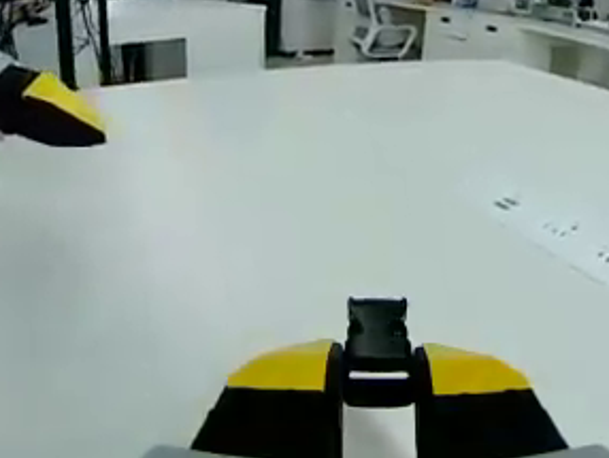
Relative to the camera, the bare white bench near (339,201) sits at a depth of 287 mm.
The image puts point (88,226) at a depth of 254 mm.
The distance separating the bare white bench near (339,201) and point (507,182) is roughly 131 mm.
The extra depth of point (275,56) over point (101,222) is 4157 mm.
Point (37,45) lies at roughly 1535 mm from the camera.
